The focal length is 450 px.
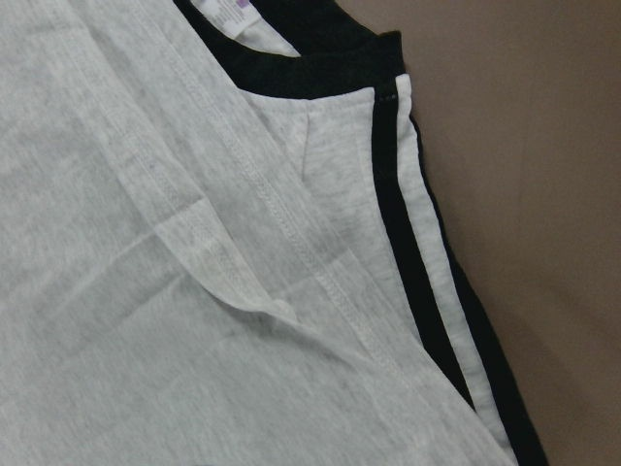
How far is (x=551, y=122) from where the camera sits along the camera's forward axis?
19.4 centimetres

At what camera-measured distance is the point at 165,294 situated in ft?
0.737

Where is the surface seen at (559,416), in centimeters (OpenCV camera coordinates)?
(10.4, 7.8, 18.8)

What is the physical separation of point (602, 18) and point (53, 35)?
0.894 feet

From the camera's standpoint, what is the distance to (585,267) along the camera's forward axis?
18.8 cm

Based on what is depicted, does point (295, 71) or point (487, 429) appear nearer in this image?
point (487, 429)

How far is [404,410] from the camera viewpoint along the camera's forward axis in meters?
0.198

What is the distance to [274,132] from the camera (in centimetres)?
21.9

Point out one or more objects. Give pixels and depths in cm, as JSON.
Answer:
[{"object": "black-striped sleeve cuff", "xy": [416, 272], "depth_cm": 20.1}]

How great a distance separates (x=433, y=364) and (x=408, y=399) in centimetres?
1.9

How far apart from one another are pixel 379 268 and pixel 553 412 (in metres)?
0.094

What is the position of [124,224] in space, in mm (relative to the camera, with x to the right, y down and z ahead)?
(-97, -4, 233)

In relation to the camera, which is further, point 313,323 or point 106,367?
point 106,367

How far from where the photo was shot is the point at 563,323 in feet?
0.621

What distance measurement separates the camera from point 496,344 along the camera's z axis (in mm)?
194

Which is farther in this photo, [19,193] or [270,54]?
[19,193]

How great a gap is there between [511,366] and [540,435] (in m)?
0.030

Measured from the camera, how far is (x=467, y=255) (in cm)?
19.9
